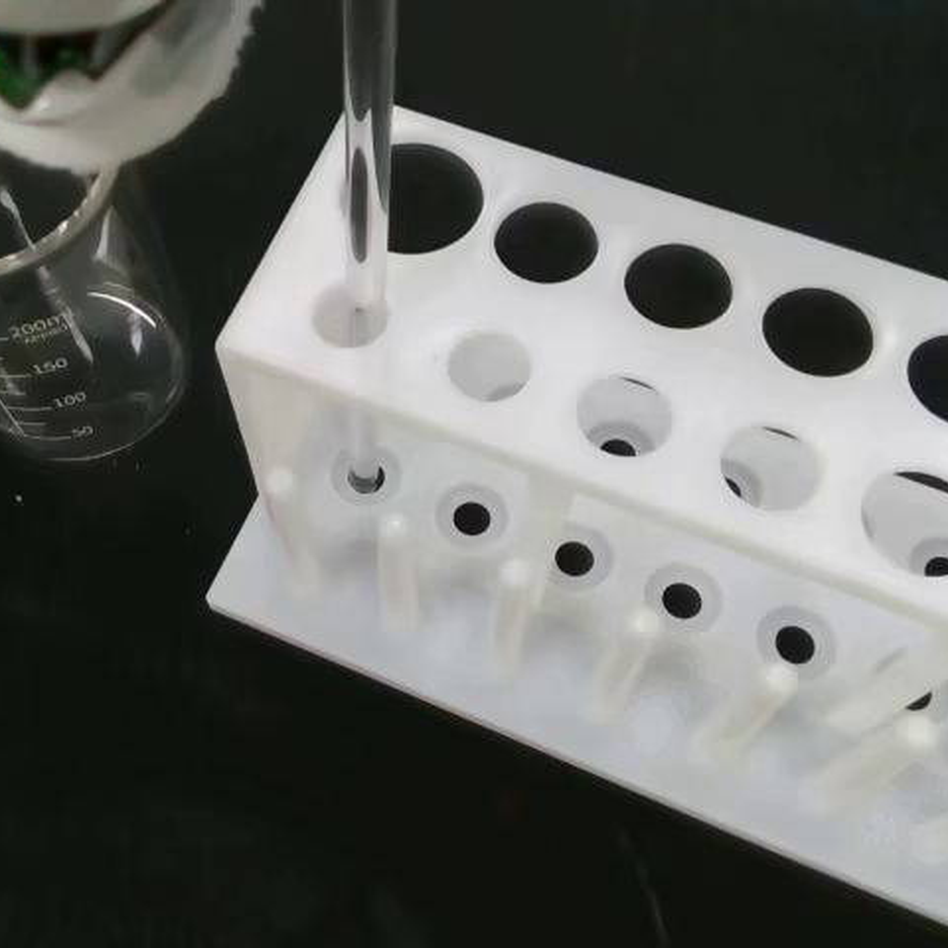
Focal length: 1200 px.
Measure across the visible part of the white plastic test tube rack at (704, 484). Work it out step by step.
Real span ≈ 13.0 cm
Edge pixels: (554, 752), (777, 229)
Apparent span = √((777 − 554)² + (752 − 229)²) = 569 px
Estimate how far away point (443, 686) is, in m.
0.298
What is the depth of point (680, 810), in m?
0.287
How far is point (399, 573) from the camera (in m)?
0.264
